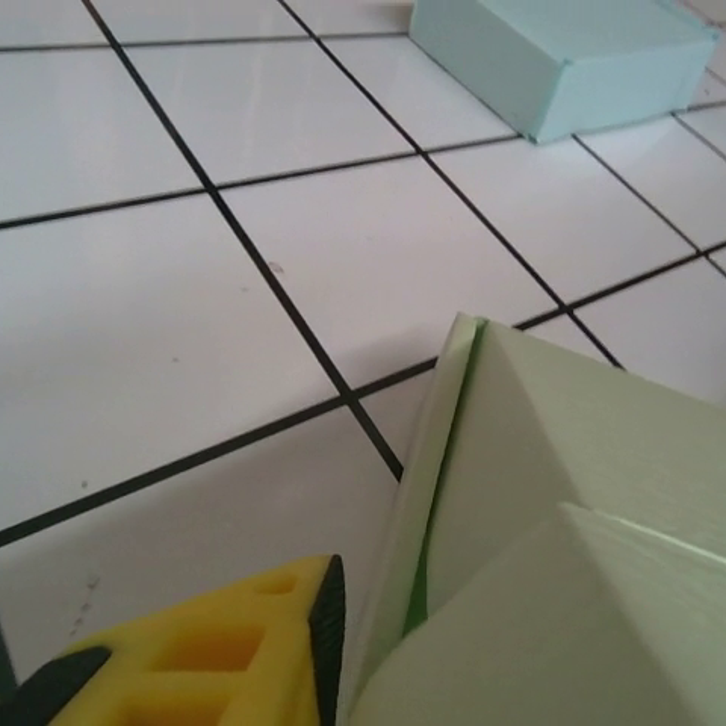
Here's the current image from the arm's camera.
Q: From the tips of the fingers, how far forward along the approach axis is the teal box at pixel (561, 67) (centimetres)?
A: 23.6 centimetres
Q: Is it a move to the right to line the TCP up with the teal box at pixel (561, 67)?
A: yes
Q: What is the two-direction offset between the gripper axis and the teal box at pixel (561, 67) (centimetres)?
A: 7.2 centimetres to the right, then 7.4 centimetres up
